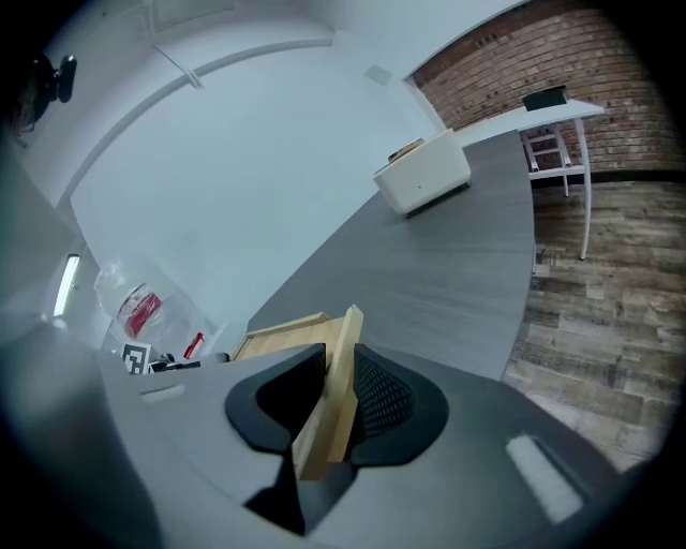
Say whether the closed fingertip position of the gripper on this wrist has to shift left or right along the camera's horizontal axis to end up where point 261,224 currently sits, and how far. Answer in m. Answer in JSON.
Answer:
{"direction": "left", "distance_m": 0.376}

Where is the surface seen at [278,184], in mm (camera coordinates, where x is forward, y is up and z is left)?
(696, 419, 319)

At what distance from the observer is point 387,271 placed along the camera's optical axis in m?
0.269

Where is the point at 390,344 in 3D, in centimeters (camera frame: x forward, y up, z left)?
(16.6, -8.0, -5.1)

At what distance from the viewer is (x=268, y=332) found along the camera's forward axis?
19.1 cm

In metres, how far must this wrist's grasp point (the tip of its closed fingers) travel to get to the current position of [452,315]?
0.120

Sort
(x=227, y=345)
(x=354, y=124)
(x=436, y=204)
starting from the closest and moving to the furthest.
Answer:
(x=436, y=204), (x=227, y=345), (x=354, y=124)

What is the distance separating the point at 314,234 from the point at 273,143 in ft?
1.735

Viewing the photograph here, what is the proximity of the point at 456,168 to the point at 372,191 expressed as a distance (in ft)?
2.401

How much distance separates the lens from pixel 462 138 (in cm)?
63.5

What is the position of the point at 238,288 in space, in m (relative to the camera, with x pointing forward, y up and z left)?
(0.657, -0.079, 0.479)

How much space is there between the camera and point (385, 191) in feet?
1.123

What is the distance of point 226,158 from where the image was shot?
0.570m

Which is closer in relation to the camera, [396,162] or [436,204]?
[396,162]

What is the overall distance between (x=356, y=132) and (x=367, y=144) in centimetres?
10.4

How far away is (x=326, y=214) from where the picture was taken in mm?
819

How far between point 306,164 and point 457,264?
85.9 centimetres

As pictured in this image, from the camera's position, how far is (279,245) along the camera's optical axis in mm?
728

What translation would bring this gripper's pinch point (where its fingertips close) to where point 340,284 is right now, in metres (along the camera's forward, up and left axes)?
(0.244, 0.025, 0.001)

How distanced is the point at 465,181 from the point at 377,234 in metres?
0.246

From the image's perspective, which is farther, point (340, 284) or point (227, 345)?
point (227, 345)

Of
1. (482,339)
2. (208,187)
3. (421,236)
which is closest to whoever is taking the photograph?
(482,339)

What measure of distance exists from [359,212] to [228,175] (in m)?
0.659

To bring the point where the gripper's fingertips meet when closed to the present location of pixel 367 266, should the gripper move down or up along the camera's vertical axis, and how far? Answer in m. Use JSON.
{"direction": "up", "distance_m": 0.064}

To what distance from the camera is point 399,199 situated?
0.341 metres

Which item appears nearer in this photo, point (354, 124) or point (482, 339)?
point (482, 339)

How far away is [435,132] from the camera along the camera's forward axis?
3.344 feet
